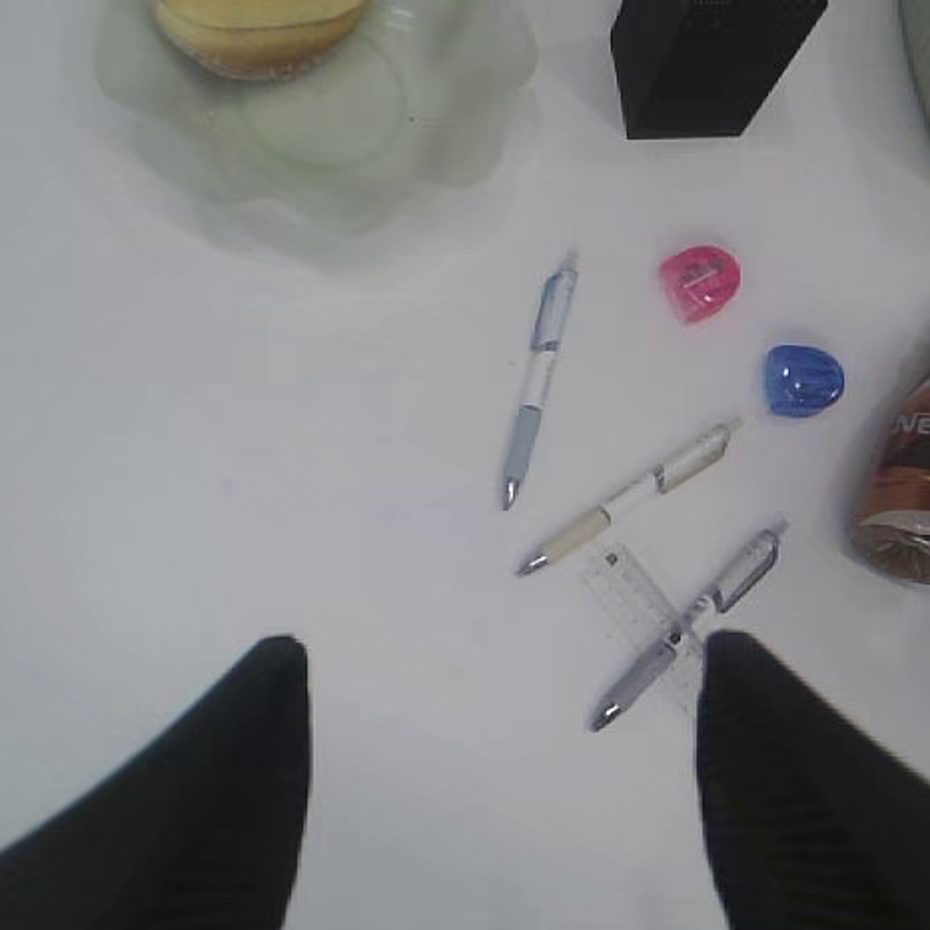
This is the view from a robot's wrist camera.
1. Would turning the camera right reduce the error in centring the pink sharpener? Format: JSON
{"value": "yes"}
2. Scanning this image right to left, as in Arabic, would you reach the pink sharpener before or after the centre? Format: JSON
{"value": "before"}
